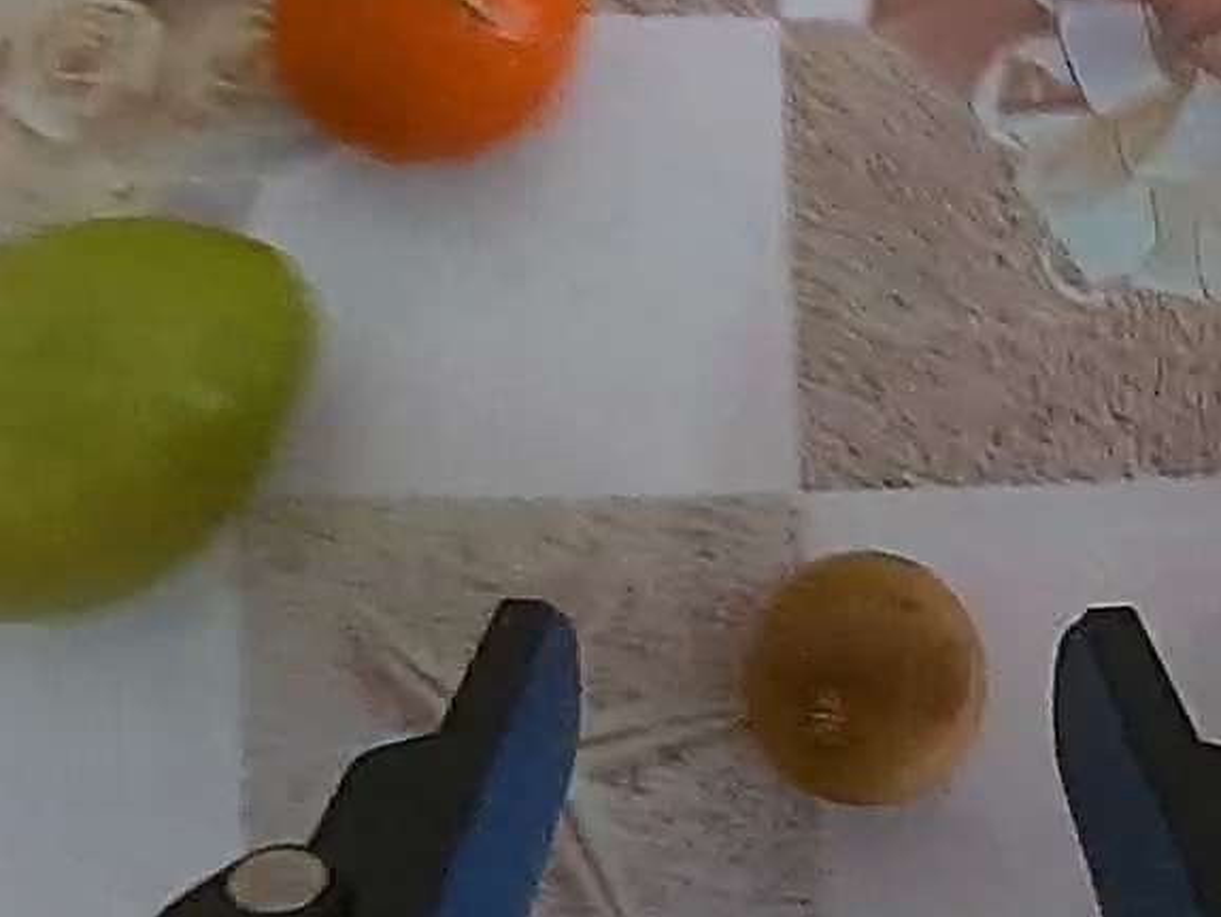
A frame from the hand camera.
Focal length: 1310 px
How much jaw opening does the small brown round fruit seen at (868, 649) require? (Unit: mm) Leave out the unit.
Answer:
25
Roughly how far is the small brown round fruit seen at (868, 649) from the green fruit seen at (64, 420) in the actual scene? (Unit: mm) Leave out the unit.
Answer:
82
